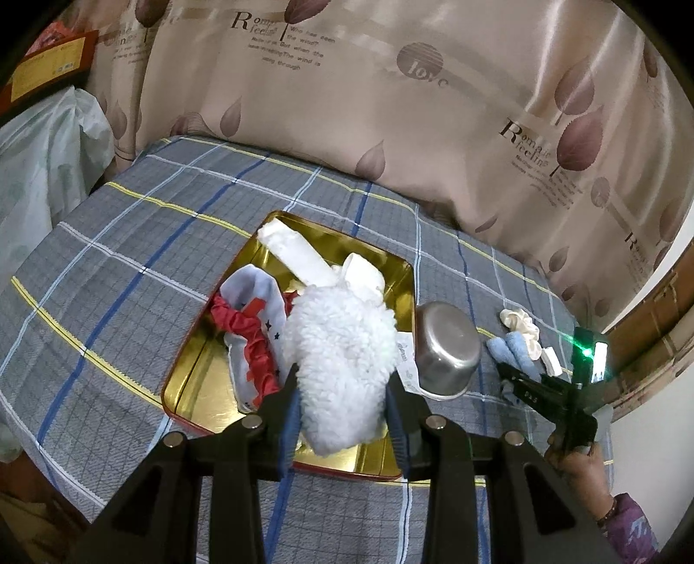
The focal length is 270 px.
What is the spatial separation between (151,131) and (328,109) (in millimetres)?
376

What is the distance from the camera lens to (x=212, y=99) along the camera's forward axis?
1.226 ft

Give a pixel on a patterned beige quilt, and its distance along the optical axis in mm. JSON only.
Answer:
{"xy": [390, 108], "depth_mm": 368}

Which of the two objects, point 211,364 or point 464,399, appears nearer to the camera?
point 211,364

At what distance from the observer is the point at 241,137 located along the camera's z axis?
42.1cm

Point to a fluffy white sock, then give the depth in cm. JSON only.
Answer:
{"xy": [342, 347], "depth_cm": 10.5}

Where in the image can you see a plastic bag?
(43, 156)

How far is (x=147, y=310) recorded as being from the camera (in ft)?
0.665

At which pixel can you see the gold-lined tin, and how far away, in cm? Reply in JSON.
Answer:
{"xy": [195, 377], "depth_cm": 18.7}

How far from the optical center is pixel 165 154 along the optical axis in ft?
1.179

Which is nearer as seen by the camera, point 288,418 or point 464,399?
point 288,418

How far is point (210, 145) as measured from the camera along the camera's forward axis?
416mm

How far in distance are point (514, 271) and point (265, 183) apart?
54.6cm

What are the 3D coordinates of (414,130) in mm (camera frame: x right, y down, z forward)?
(128, -301, 393)

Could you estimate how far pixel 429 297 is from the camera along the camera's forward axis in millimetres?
357

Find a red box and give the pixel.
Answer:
[47, 60]

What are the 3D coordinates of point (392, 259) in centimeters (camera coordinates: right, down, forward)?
(5.7, -4.6, 30.1)

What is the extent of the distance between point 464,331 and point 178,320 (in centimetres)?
29.7

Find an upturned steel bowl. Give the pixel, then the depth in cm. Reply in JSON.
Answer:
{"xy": [446, 351], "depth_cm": 25.2}

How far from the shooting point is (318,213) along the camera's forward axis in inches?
14.94

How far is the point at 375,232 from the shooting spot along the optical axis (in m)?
0.401

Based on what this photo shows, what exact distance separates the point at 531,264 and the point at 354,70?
587 millimetres

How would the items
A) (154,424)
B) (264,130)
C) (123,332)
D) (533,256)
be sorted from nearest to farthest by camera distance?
1. (154,424)
2. (123,332)
3. (264,130)
4. (533,256)
